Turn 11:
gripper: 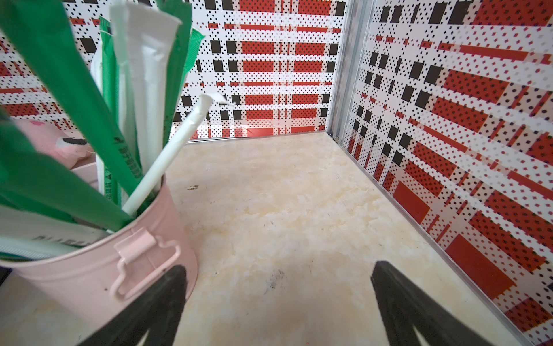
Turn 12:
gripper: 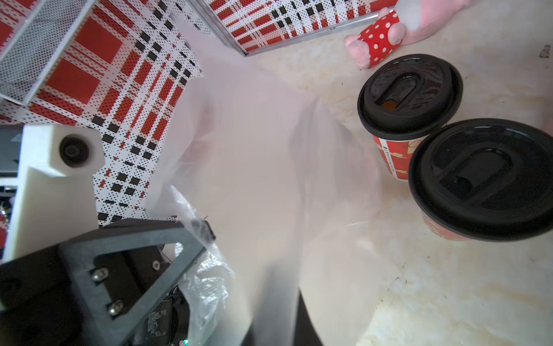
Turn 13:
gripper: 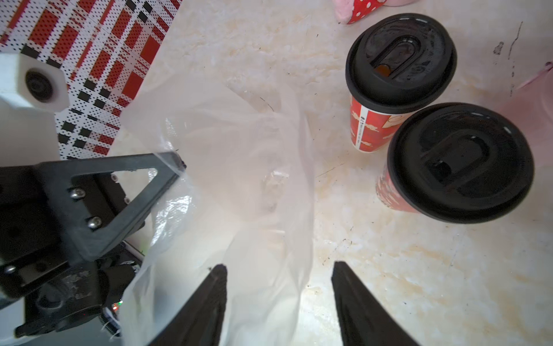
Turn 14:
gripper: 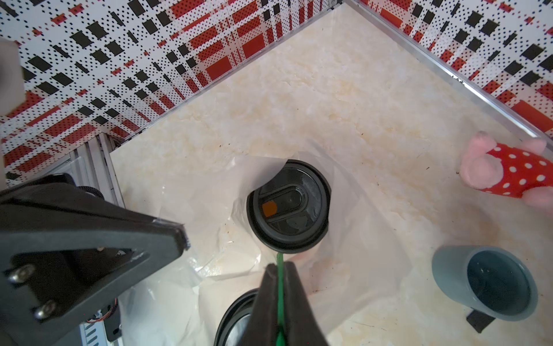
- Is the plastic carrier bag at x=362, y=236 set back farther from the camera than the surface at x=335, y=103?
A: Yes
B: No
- B
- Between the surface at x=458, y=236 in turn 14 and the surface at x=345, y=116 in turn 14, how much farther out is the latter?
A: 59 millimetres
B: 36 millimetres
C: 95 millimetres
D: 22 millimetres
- C
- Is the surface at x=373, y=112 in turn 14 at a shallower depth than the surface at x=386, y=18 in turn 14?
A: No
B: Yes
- B
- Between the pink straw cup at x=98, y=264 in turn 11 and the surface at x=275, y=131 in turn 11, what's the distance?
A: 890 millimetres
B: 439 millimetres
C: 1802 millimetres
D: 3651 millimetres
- B
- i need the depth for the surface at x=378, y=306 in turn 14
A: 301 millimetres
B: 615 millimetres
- A
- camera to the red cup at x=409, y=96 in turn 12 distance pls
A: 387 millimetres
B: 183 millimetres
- B
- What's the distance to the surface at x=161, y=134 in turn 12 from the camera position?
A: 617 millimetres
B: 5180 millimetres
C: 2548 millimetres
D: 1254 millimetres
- A
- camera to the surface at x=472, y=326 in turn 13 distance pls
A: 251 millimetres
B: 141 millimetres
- A
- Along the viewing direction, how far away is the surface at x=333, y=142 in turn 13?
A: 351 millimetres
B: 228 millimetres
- A
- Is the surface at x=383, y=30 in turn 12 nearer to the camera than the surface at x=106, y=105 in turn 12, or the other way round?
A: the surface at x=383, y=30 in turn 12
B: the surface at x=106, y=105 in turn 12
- A
